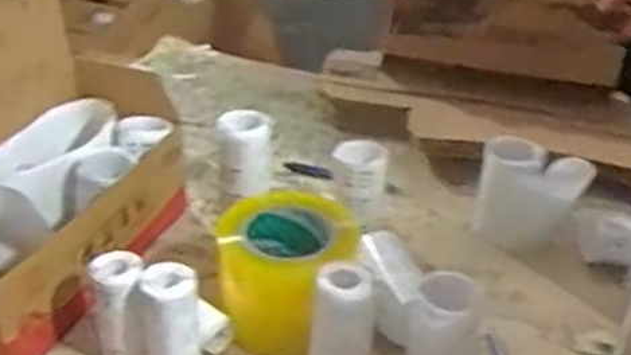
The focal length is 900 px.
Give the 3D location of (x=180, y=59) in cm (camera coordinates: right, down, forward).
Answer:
(-19.3, -16.8, 129.4)

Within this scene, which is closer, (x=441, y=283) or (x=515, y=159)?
(x=441, y=283)

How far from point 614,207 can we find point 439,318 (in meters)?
0.31

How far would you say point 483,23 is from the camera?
1.15 meters

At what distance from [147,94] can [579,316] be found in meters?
0.50

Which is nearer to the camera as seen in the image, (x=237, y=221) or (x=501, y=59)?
(x=237, y=221)

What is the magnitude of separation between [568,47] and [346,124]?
0.31 meters

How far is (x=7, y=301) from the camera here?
2.273ft

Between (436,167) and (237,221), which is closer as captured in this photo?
(237,221)

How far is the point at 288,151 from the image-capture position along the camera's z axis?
111.3cm

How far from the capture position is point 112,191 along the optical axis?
806 mm

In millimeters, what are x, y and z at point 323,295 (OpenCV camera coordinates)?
(6, 94, 721)

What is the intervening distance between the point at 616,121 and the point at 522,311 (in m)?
0.43

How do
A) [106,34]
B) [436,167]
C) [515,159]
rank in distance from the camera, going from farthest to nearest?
[106,34]
[436,167]
[515,159]

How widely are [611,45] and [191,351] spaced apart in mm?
677

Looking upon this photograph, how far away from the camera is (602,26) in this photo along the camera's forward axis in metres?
1.09

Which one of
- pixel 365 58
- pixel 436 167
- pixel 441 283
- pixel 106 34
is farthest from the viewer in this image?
pixel 106 34

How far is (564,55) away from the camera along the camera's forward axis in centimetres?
119.0

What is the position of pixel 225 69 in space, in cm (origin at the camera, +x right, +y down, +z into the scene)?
(-13.1, -15.7, 131.3)

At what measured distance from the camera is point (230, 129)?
898 millimetres

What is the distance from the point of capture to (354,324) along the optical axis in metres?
0.73

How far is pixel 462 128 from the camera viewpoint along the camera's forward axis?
112.1cm

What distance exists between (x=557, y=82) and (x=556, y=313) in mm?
461
